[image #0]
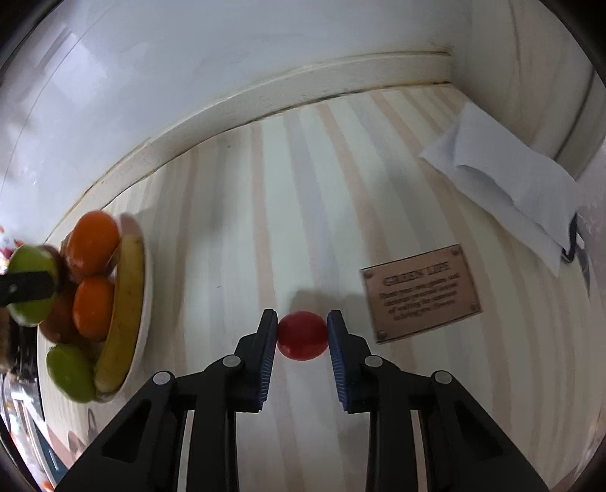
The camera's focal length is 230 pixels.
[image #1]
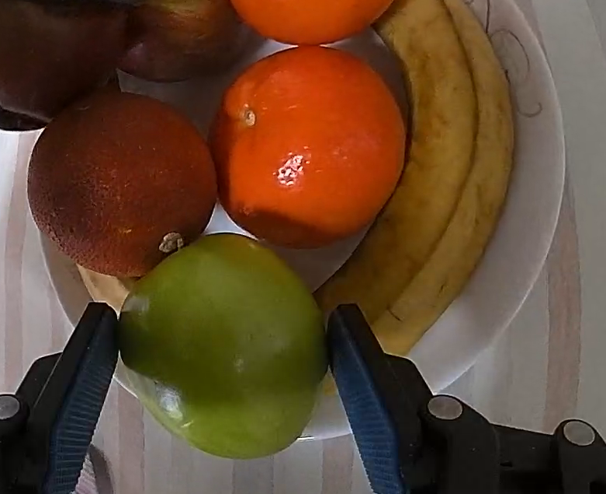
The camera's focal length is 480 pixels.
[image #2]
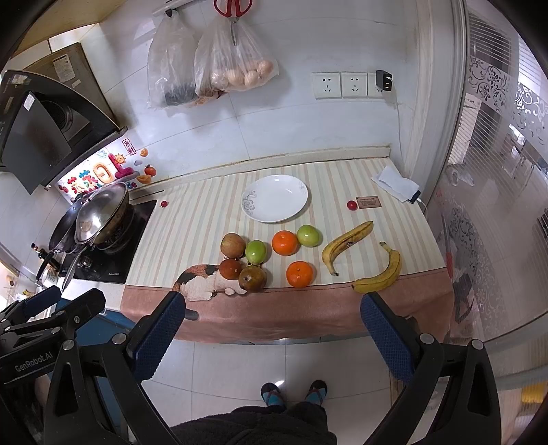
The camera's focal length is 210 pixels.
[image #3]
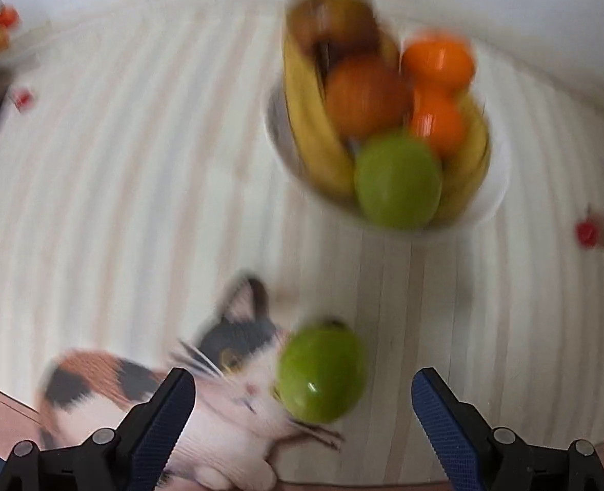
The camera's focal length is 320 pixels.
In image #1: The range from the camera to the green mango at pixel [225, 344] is 10 cm.
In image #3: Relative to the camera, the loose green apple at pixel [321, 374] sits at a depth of 16 cm.
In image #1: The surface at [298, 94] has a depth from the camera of 13 cm.
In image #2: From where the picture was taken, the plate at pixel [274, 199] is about 68 cm away.
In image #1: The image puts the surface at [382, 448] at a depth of 8 cm.
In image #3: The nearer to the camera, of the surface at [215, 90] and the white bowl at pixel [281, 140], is the white bowl at pixel [281, 140].
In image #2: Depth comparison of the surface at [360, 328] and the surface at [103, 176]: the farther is the surface at [103, 176].
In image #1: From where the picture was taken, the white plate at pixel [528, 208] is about 14 cm away.
